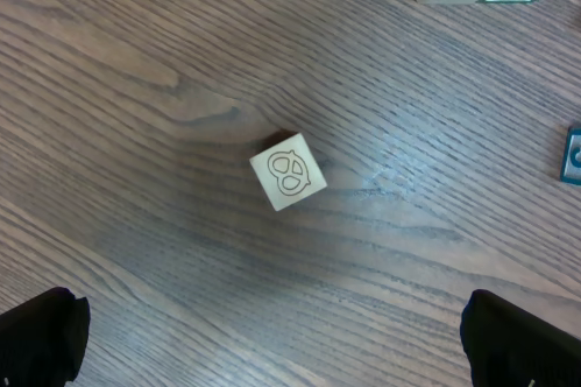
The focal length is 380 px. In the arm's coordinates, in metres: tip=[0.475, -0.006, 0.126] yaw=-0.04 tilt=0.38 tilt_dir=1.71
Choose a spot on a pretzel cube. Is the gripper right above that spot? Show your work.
Pretzel cube: at (288, 171)
Spot straight below the gripper: (274, 216)
Error right in the picture ≈ 0.008 m
Error up in the picture ≈ 0.029 m
Picture right, in the arm's axes = (cos(yaw), sin(yaw)) = (cos(-0.04), sin(-0.04)) = (0.999, -0.040)
Picture up, in the arm's axes = (-sin(yaw), cos(yaw)) = (0.040, 0.999)
Move = error right × picture right + error up × picture up = 0.008 × (0.999, -0.040) + 0.029 × (0.040, 0.999) = (0.009, 0.029) m
Goal = tip + move = (0.475, -0.006) + (0.009, 0.029) = (0.484, 0.023) m
Distance to move = √(0.009² + 0.029²) = 0.030 m
Lined up (within 0.02 m)? 0.030 ≥ 0.02, so no
